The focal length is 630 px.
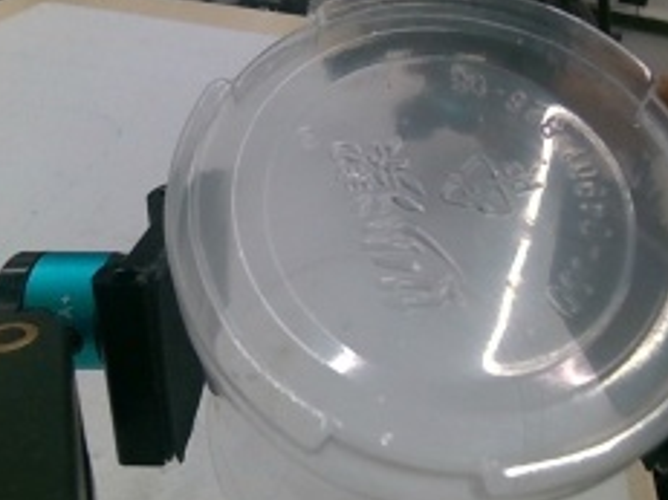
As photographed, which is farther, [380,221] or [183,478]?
[183,478]

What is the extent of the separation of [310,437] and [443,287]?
2.6 centimetres

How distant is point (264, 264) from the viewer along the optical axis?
0.082 metres

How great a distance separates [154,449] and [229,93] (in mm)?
52

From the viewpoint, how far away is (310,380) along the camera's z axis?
0.075 meters

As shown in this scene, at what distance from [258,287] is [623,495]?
215 millimetres

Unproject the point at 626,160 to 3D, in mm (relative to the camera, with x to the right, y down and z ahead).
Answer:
(43, -13, 92)

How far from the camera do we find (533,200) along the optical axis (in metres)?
0.088

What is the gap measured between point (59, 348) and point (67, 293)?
1.8 cm

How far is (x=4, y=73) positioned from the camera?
1.556ft

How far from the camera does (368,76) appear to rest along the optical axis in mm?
98

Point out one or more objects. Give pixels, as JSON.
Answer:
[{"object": "clear plastic cup", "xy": [446, 247]}]

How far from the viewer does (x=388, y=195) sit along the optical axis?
0.088 m

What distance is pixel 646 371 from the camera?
78 mm

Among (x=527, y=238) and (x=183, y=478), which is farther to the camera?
(x=183, y=478)

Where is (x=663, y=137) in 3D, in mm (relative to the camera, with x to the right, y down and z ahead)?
(49, -17, 92)

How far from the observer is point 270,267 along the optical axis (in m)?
0.082

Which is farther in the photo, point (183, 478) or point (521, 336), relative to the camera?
point (183, 478)
